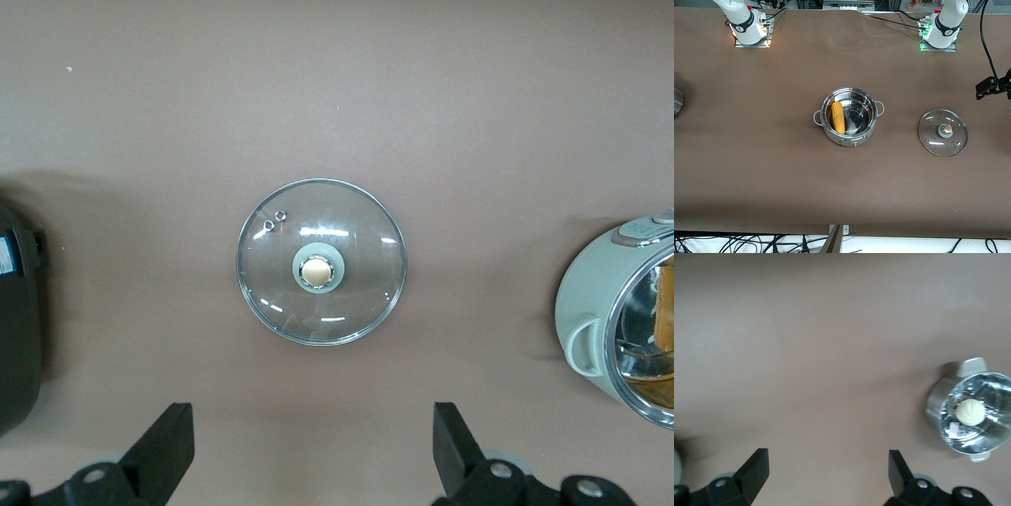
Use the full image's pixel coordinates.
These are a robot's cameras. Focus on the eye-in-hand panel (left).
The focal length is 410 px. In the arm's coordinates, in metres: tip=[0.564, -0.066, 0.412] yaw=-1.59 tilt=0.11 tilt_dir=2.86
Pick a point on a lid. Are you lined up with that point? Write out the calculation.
Lid: at (321, 262)
Spot straight below the gripper: (341, 243)
Offset right in the image: about -0.025 m
Offset up in the image: about -0.017 m
Image right, in the arm's axes = (cos(yaw), sin(yaw)) = (cos(-1.59), sin(-1.59)) = (-0.019, -1.000)
Image up, in the arm's axes = (-sin(yaw), cos(yaw)) = (1.000, -0.019)
Move = offset right * image right + offset up * image up = -0.025 * (-0.019, -1.000) + (-0.017) * (1.000, -0.019) = (-0.017, 0.025) m
New position = tip + move = (0.564, -0.066) + (-0.017, 0.025) = (0.547, -0.041) m
Length of the move = sqrt((-0.017)^2 + 0.025^2) = 0.030 m
Lined up (within 0.02 m)? 0.030 >= 0.02, so no
